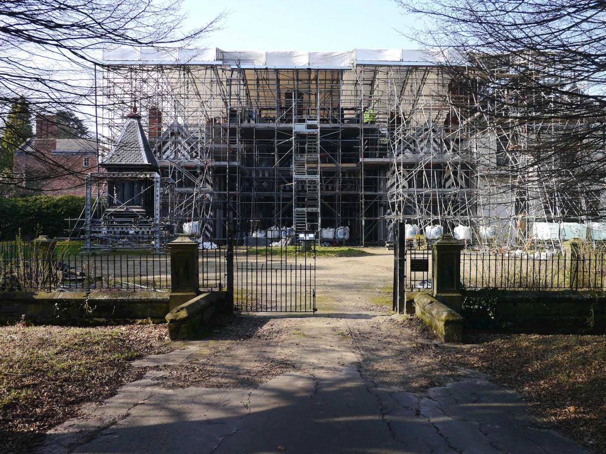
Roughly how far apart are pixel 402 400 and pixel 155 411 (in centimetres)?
265

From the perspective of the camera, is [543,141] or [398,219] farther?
[398,219]

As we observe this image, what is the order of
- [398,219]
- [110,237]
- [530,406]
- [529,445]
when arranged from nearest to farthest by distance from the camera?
[529,445] < [530,406] < [110,237] < [398,219]

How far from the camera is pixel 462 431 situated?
4.61 meters

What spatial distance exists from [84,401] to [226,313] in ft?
14.8

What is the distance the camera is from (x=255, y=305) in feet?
35.8

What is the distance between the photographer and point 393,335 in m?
8.34

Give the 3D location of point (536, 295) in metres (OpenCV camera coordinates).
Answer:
(4.48, 1.31, 9.29)

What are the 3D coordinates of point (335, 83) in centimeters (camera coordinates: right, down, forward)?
(239, -1074, 3623)

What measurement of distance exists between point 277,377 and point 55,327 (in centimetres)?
492

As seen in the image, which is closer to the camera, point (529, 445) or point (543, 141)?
point (529, 445)

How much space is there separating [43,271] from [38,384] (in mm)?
5418

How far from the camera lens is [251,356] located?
7.05 metres

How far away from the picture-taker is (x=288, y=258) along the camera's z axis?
2257 cm

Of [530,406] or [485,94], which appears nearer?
[530,406]

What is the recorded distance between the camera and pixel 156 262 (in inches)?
786

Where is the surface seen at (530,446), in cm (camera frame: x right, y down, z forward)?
(203, 196, 431)

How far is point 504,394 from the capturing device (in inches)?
222

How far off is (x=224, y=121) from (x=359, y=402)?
102 feet

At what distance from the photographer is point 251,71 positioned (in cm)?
3454

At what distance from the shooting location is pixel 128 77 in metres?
7.15

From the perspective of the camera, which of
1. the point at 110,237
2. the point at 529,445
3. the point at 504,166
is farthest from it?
the point at 110,237

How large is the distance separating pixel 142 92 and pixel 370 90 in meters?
29.5
